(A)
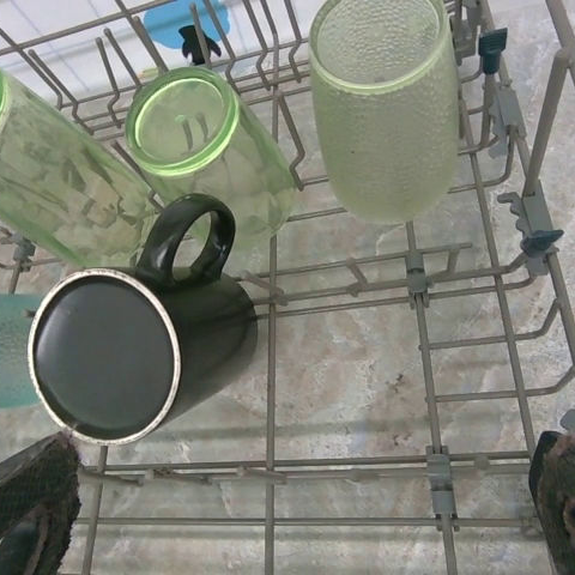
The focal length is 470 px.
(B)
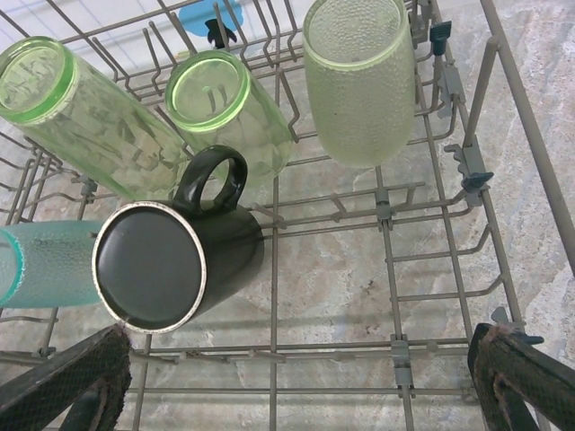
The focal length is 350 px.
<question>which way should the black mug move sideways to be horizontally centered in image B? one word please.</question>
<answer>right</answer>
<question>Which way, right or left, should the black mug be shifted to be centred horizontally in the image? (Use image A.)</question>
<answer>right</answer>
